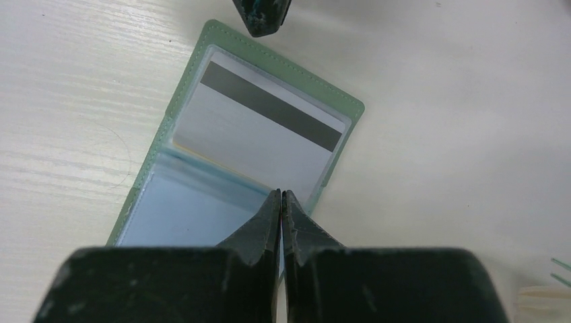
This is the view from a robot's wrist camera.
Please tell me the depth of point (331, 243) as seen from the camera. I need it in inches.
3 in.
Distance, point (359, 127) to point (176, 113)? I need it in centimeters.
11 cm.
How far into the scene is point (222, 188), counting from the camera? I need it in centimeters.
17 cm.
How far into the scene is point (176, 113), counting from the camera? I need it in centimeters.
16 cm.
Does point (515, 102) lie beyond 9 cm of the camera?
Yes.
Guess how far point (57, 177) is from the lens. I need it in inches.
6 in.
